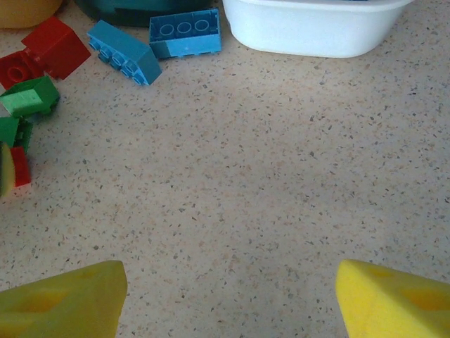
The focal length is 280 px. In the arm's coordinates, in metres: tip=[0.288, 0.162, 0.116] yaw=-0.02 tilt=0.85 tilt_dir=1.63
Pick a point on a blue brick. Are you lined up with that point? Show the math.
Blue brick: at (124, 51)
Spot straight below the gripper: (243, 279)
Gap right in the image ≈ -0.094 m
Gap up in the image ≈ 0.180 m
Image right, in the arm's axes = (cos(yaw), sin(yaw)) = (cos(-0.02), sin(-0.02)) = (1.000, -0.020)
Image up, in the arm's axes = (-sin(yaw), cos(yaw)) = (0.020, 1.000)
Move = gap right × image right + gap up × image up = -0.094 × (1.000, -0.020) + 0.180 × (0.020, 1.000) = (-0.090, 0.182) m
New position = tip + move = (0.288, 0.162) + (-0.090, 0.182) = (0.198, 0.344) m
Length of the move = √((-0.090)² + 0.182²) = 0.203 m
Lined up (within 0.02 m)? 0.203 ≥ 0.02, so no
